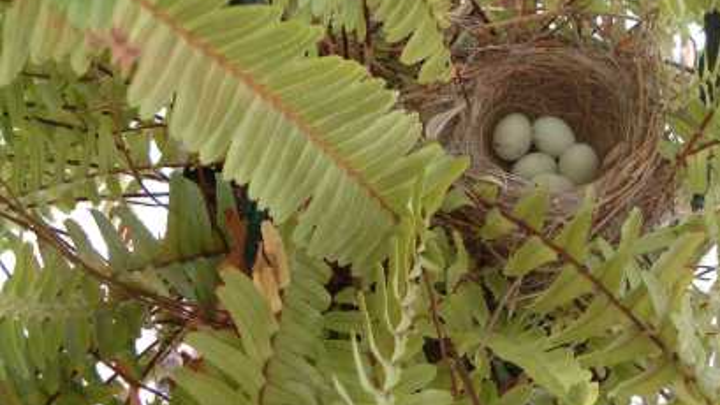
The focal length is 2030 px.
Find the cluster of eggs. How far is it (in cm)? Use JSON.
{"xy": [544, 152], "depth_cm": 95.4}
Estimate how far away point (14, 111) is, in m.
0.722
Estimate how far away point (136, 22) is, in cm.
55.7
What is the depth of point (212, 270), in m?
0.686
